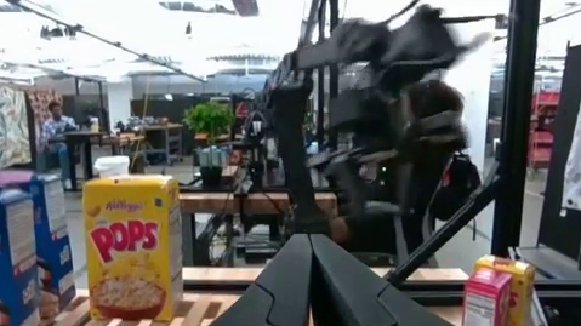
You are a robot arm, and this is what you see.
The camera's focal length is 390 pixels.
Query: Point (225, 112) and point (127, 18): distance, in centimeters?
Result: Roughly 358.0 centimeters
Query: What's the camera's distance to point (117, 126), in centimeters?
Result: Roughly 521.4 centimeters
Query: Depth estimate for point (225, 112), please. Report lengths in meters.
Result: Roughly 2.065 meters
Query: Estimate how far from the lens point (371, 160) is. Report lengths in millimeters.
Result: Roughly 471 millimeters
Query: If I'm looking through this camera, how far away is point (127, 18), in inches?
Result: Roughly 191.0 inches
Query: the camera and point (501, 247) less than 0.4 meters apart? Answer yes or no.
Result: No
